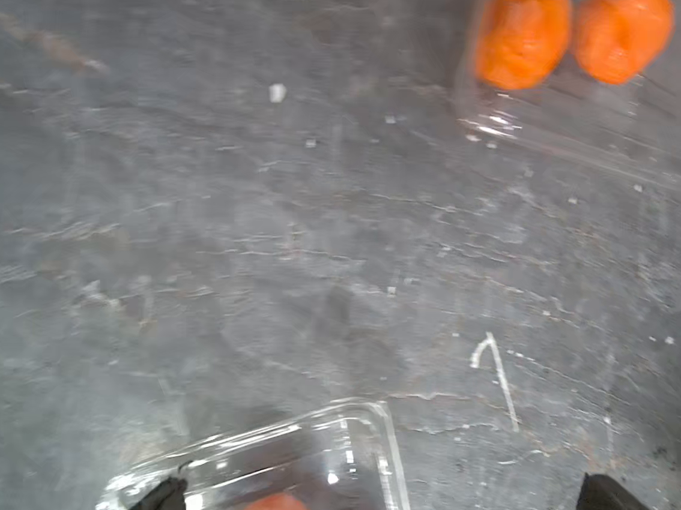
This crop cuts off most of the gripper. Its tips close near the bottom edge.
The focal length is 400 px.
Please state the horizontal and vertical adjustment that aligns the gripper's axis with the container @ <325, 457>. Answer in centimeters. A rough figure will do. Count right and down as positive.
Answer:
(-4, +12)
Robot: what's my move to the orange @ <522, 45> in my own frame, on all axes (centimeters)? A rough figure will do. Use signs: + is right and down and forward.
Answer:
(+8, -10, +20)
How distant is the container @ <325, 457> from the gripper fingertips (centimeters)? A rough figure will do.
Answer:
17
